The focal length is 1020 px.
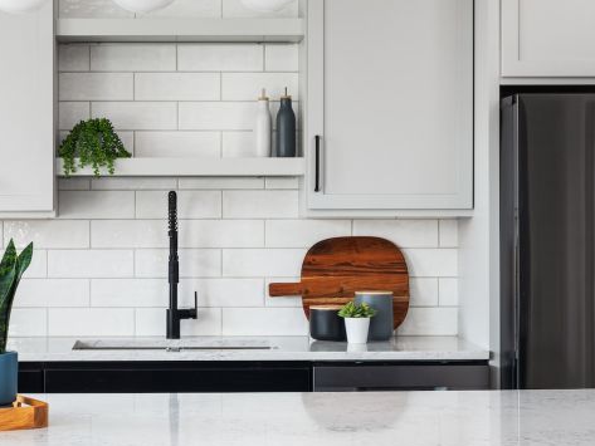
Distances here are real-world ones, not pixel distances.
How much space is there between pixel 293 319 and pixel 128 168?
0.99m

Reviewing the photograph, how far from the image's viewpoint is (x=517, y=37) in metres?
3.87

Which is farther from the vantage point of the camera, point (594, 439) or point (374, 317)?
point (374, 317)

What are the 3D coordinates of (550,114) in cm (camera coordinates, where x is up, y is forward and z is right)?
(37, 365, 86)

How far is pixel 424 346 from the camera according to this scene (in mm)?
4004

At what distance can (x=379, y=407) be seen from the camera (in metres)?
2.59

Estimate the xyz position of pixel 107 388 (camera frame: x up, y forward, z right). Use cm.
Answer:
(-61, 366, -69)

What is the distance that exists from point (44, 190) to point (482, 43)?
5.73 feet

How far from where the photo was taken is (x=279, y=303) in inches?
172

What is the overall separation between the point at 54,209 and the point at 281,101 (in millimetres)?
1038

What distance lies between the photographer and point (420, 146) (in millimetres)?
4043

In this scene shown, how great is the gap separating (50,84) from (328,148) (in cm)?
111

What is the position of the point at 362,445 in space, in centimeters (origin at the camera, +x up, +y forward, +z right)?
(-46, 213, 13)

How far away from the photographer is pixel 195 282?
432 centimetres

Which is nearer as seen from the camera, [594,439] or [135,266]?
[594,439]

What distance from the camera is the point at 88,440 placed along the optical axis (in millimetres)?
2117

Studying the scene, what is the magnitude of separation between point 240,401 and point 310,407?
0.20 meters

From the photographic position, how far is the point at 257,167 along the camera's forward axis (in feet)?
13.3

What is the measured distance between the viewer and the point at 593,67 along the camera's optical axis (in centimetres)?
391

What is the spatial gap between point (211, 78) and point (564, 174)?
1.50m

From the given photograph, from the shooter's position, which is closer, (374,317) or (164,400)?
(164,400)
